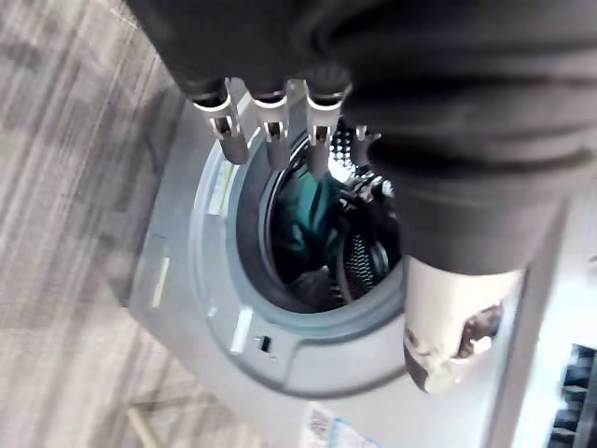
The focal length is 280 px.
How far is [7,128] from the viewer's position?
42.3 centimetres

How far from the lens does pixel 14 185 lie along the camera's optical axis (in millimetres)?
435

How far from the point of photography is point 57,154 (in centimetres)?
46.7

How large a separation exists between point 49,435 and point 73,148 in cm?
51.6

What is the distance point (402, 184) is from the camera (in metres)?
0.067

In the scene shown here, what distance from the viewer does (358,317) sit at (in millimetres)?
244

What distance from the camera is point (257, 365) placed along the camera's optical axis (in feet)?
0.985

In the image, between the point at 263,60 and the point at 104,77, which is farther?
the point at 104,77

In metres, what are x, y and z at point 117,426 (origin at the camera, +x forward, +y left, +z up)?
(0.577, 0.391, -0.399)

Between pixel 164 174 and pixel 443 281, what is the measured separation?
61.4cm

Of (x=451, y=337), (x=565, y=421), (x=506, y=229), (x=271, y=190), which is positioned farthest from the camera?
(x=271, y=190)

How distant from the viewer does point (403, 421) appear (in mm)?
196

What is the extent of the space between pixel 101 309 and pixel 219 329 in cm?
32.9

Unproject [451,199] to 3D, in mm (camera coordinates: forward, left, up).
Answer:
(62, -32, 7)

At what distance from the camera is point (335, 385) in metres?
0.237

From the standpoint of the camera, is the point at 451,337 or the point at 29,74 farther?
the point at 29,74

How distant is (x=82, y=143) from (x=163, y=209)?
16.8 centimetres
